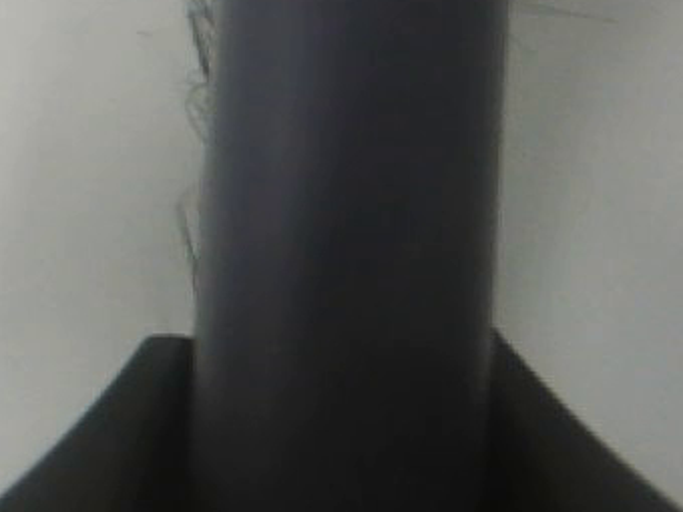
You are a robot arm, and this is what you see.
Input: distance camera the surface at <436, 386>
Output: ~9.3 centimetres
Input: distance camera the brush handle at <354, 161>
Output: ~8.6 centimetres
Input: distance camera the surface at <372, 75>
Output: ~8.5 centimetres
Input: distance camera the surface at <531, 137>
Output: ~18.3 centimetres
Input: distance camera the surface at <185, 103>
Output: ~17.1 centimetres
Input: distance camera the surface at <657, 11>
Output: ~18.2 centimetres
